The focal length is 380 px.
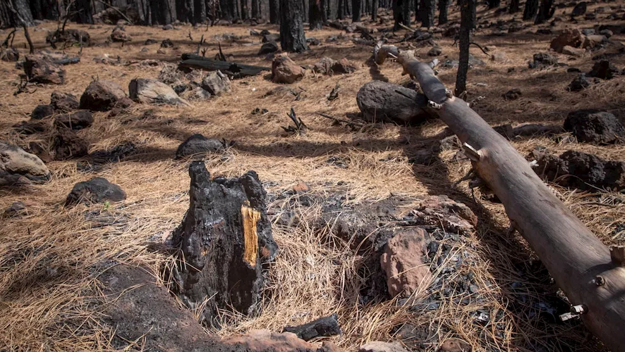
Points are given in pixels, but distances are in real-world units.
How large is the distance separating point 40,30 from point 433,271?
567 inches

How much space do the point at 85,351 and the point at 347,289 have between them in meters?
1.45

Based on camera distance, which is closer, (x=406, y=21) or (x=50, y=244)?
(x=50, y=244)

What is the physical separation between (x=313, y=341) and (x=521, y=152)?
9.26ft

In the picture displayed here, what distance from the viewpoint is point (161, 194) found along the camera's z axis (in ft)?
11.2

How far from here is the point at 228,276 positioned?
236 centimetres

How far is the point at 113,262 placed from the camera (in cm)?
244

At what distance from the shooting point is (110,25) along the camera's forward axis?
49.6 feet

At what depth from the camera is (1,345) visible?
193 cm

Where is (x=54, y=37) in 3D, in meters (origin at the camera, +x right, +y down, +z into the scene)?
(-6.59, -3.55, 9.85)

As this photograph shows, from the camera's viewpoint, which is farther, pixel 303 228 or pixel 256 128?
pixel 256 128

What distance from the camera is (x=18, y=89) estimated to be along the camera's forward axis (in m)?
6.70

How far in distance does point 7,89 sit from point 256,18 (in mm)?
17702

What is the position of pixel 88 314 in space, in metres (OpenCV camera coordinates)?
(-1.19, 0.74, 2.10)

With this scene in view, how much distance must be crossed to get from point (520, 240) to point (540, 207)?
13.3 inches

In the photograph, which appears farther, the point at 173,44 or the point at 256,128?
the point at 173,44

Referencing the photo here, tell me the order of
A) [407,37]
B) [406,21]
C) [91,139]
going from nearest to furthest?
1. [91,139]
2. [407,37]
3. [406,21]

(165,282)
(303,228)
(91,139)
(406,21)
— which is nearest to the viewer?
(165,282)

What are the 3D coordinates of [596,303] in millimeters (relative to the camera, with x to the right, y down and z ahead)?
(1279, 571, 1654)

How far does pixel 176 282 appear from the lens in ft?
7.73

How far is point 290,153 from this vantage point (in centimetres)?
427

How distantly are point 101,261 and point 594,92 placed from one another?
5.93m

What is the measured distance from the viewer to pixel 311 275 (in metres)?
2.55
